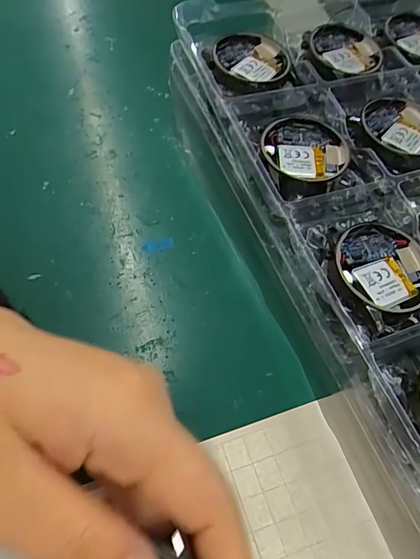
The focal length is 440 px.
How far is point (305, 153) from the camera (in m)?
0.221
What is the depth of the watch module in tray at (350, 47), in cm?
26.7
